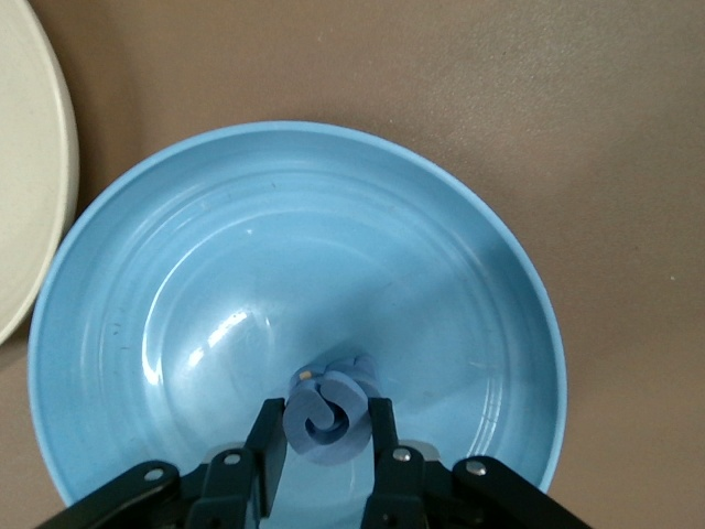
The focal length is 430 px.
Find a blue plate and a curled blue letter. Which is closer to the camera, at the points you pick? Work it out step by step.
Blue plate: at (221, 277), depth ≈ 17.6 cm
Curled blue letter: at (327, 419), depth ≈ 14.3 cm
Depths: 14.3 < 17.6
Closer: curled blue letter
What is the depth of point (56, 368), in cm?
16.5
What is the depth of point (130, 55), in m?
0.170
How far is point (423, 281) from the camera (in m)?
0.169
